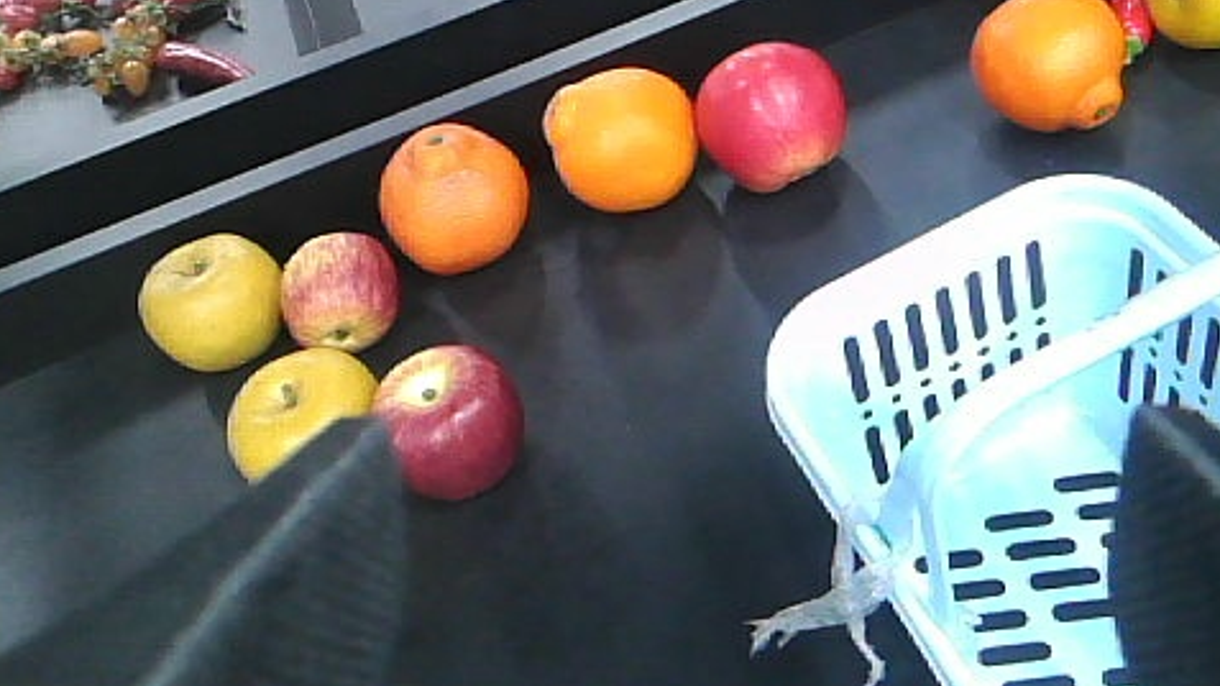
- From the middle of the image, which direction, left or right, should a sideways sweep go so that it meets the handle on its way to the border? Format: JSON
- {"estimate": "right"}
- Suppose a depth sensor read the handle as exactly as far away as the bright red apple, and the reading for the bright red apple was accurate. Was the reading for the handle too high or too low? Format: JSON
- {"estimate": "too high"}
- If this photo were rotated 180 degrees, which would then sit nearer the top edge, the bright red apple or the handle? Format: JSON
- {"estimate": "the handle"}
- If the handle and the bright red apple swapped places, would the handle end up farther from the camera than it is now? Format: JSON
- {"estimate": "yes"}
